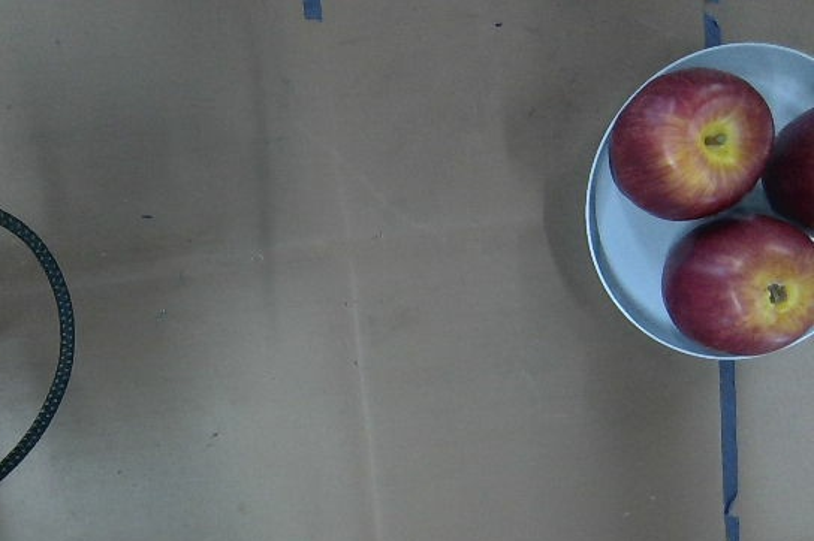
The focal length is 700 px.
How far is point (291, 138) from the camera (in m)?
0.414
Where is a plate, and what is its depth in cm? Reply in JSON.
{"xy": [629, 241], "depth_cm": 41.9}
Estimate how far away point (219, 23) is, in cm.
40.5
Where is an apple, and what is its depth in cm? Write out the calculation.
Position in the image: (692, 139)
Edges: (639, 90), (744, 195)
Span in pixels = √((744 − 639)² + (195 − 90)²) = 148 px
Real span ≈ 7.7 cm
Depth = focal length × real span / span in pixels = 700 × 7.7 / 148 = 36.4 cm
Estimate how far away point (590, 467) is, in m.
0.447
